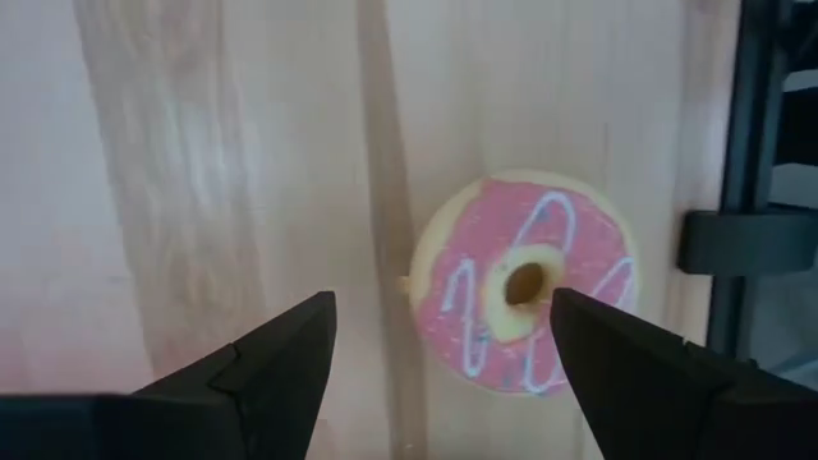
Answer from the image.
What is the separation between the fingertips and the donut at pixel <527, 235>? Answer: My estimate: 45 millimetres.
